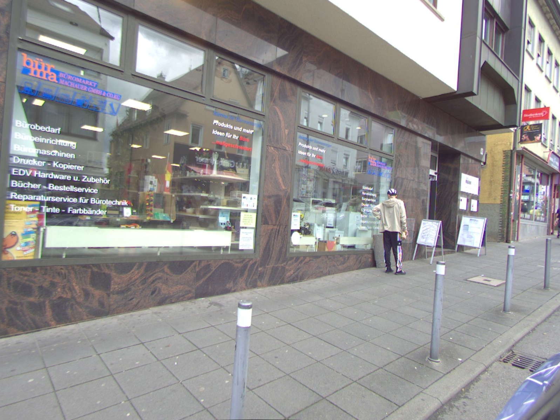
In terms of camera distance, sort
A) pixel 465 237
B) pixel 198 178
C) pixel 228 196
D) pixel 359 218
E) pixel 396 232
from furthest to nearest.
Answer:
pixel 465 237 → pixel 359 218 → pixel 396 232 → pixel 198 178 → pixel 228 196

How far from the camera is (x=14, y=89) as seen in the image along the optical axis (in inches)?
136

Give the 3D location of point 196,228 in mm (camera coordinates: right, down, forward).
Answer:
(-1418, 293, 5777)

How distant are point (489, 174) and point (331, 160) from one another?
7.59 meters

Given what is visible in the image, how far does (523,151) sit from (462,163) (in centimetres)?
596

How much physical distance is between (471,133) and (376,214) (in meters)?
5.74

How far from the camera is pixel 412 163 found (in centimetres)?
866

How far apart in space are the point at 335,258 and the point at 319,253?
49 cm

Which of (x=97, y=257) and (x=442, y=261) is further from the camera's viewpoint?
(x=442, y=261)

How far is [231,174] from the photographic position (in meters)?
5.74

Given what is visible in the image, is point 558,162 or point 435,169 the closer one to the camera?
point 435,169

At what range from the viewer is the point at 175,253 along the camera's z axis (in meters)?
4.72

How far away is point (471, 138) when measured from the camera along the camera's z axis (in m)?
11.1

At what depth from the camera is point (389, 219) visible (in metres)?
7.25

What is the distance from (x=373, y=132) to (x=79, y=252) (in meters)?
7.26

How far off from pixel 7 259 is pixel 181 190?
3.96 metres

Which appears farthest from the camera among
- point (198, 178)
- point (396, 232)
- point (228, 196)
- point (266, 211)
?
point (396, 232)

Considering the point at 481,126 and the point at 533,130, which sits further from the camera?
the point at 533,130

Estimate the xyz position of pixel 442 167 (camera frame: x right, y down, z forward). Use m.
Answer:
(5.06, -1.27, 11.15)

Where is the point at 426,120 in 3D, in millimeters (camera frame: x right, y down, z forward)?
(3619, -2133, 8835)

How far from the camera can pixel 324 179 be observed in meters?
11.5

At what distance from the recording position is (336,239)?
6992mm

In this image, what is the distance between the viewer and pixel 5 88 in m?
3.15
